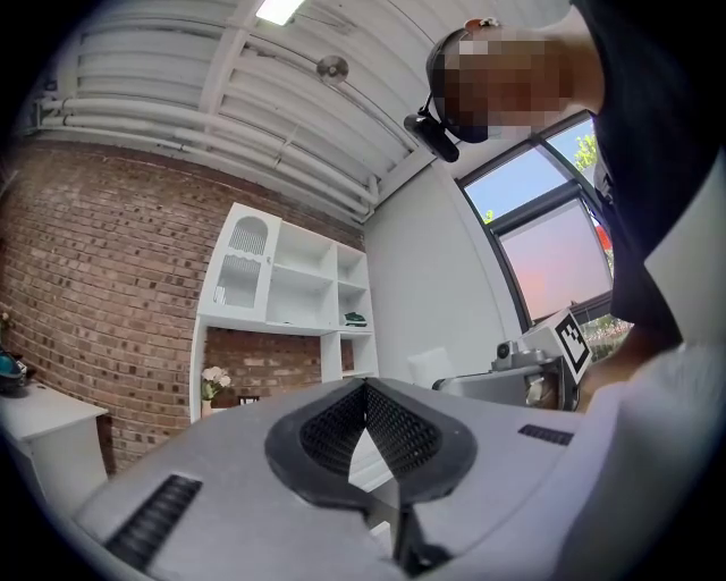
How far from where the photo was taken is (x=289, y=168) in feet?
4.085

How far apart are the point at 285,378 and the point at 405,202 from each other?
194.0 centimetres

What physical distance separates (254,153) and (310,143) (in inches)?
23.72

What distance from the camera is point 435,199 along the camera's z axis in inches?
56.29

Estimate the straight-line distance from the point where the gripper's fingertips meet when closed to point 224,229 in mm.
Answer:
1064

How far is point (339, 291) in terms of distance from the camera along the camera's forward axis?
1.311 meters

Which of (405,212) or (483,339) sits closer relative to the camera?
(483,339)

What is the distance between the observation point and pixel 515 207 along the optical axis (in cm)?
112.6

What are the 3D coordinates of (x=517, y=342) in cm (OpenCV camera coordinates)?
(18.5, 6.3, 16.3)

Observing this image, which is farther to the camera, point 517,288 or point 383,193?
point 383,193

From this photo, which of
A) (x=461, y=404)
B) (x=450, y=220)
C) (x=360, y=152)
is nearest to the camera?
(x=461, y=404)

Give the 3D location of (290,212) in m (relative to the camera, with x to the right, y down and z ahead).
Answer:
(-0.734, -0.763, 1.509)

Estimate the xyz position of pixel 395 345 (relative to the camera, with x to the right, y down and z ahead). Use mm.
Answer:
(247, 464, 1392)

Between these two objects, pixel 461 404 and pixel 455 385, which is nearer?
pixel 461 404

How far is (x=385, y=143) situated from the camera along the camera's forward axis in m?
1.486

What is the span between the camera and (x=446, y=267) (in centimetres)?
122.7

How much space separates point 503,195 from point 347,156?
162.8 centimetres

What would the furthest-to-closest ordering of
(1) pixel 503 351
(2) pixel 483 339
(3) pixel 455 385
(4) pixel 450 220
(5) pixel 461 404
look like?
(4) pixel 450 220
(2) pixel 483 339
(1) pixel 503 351
(3) pixel 455 385
(5) pixel 461 404

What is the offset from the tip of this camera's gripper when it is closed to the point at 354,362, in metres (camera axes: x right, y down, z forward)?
(-0.100, 0.517, 1.180)

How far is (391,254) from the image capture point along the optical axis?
1.668m

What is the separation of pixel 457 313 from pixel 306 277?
3.429 ft

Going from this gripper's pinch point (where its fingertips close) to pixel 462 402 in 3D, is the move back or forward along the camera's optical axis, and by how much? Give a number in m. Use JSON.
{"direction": "back", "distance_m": 0.047}

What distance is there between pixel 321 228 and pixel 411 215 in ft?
3.059

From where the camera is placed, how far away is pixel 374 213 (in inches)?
80.35

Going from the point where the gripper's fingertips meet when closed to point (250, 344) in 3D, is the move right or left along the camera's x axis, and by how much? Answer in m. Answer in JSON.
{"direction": "left", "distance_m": 0.732}

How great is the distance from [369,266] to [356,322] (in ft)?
2.874

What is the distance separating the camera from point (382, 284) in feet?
5.450
